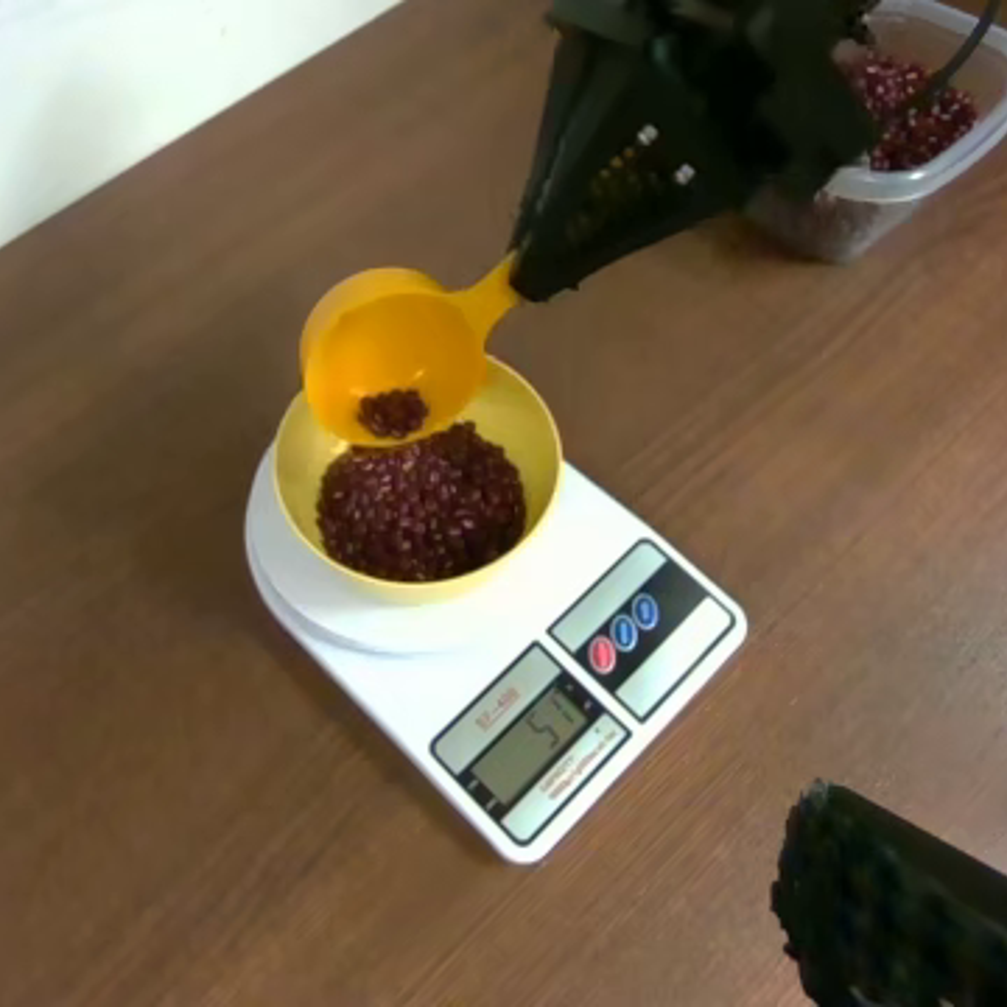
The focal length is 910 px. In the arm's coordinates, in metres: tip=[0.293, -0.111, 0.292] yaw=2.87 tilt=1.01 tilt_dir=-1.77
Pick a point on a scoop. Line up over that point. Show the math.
Scoop: at (390, 353)
Where the gripper would land: (450, 994)
Error right in the picture: about -0.013 m
Error up in the picture: about 0.195 m
Picture right, in the arm's axes = (cos(yaw), sin(yaw)) = (cos(2.87), sin(2.87)) = (-0.963, 0.268)
Picture up, in the arm's axes = (-sin(yaw), cos(yaw)) = (-0.268, -0.963)
Move = error right * picture right + error up * picture up = -0.013 * (-0.963, 0.268) + 0.195 * (-0.268, -0.963) = (-0.040, -0.191) m
Goal = tip + move = (0.293, -0.111) + (-0.040, -0.191) = (0.253, -0.302) m
Length of the move = sqrt((-0.040)^2 + (-0.191)^2) = 0.195 m
Lined up to begin with (within 0.02 m)? 0.195 >= 0.02, so no
